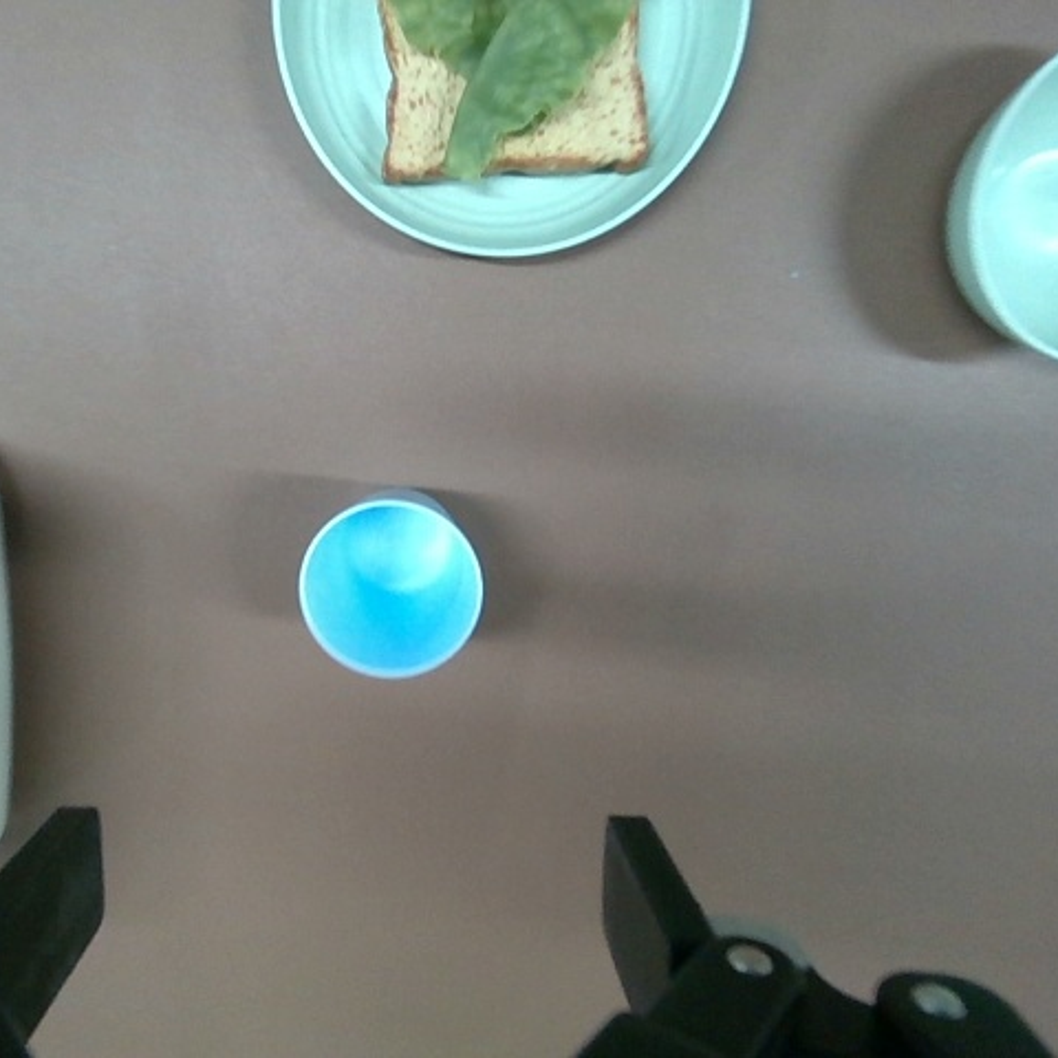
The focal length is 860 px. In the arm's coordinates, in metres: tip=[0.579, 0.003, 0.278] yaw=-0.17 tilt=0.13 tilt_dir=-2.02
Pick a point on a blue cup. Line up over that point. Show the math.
Blue cup: at (389, 578)
Where the gripper would land: (406, 548)
Error right in the image ≈ -0.009 m
Error up in the image ≈ -0.016 m
Image right, in the arm's axes = (cos(yaw), sin(yaw)) = (cos(-0.17), sin(-0.17)) = (0.986, -0.169)
Image up, in the arm's axes = (-sin(yaw), cos(yaw)) = (0.169, 0.986)
Move = error right * image right + error up * image up = -0.009 * (0.986, -0.169) + (-0.016) * (0.169, 0.986) = (-0.012, -0.014) m
Goal = tip + move = (0.579, 0.003) + (-0.012, -0.014) = (0.567, -0.011) m
Length of the move = sqrt((-0.012)^2 + (-0.014)^2) = 0.018 m
Lined up already (within 0.02 m)? 0.018 < 0.02, so yes
